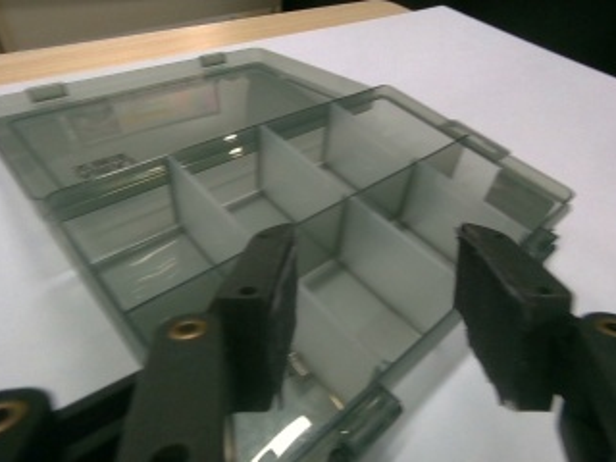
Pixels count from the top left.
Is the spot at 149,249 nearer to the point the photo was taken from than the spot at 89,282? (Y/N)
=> N
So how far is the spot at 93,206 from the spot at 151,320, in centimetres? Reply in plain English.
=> Roughly 6.6 centimetres.
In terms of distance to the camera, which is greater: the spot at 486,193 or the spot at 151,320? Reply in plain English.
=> The spot at 486,193.
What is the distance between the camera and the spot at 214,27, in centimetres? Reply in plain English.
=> Somewhere near 44.8 centimetres.
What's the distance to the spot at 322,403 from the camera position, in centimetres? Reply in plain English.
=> The depth is 15.2 centimetres.
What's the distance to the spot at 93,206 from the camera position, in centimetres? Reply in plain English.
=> 17.3 centimetres from the camera.
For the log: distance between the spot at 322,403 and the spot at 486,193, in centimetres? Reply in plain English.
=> 15.2 centimetres or so.
